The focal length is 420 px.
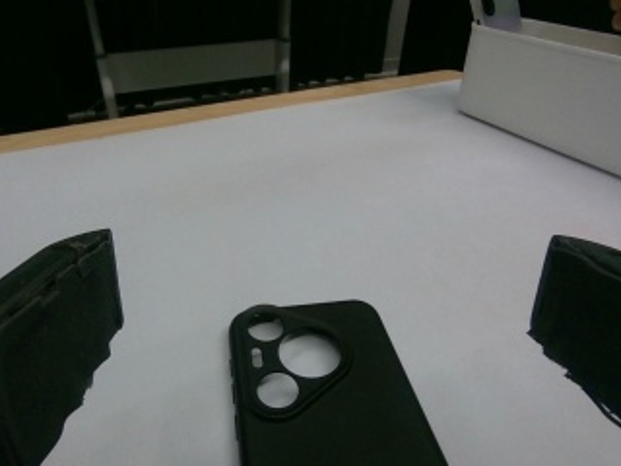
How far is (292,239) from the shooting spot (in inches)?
11.14

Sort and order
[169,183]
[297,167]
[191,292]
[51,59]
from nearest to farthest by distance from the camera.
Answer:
1. [191,292]
2. [169,183]
3. [297,167]
4. [51,59]

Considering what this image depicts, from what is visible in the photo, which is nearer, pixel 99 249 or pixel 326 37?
pixel 99 249

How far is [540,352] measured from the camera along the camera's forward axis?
0.220 meters

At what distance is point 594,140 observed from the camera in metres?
0.392

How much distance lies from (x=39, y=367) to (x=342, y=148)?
0.364m

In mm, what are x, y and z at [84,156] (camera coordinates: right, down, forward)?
(-200, -68, 361)

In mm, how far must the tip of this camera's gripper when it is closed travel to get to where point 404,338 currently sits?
128

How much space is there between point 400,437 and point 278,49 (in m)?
1.872

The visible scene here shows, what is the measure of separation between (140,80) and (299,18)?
103.5cm

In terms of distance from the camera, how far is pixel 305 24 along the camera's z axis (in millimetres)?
2279

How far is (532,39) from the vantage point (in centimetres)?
40.6

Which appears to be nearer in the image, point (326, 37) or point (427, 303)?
point (427, 303)

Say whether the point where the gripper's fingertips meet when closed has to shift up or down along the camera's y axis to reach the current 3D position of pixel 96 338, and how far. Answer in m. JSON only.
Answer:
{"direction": "down", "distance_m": 0.018}

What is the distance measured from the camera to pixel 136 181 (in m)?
0.331

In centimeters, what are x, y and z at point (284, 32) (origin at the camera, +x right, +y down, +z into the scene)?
(-11.2, -84.5, 176.4)

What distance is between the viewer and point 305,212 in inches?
12.23

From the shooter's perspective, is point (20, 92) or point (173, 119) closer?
point (173, 119)

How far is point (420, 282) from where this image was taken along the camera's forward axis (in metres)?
0.257

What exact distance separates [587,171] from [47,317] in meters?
0.449

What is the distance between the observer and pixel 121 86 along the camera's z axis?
1.585m

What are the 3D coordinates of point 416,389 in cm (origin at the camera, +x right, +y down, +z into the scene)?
(4.8, 7.2, 19.6)

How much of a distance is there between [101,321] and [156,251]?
19.1 cm

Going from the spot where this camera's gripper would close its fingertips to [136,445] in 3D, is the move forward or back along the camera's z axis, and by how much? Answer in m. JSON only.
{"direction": "forward", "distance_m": 0.052}

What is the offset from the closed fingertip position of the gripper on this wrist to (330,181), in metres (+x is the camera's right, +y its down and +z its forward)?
(0.013, -0.045, 0.239)

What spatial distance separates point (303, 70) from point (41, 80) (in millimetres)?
1419

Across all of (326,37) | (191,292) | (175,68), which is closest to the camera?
(191,292)
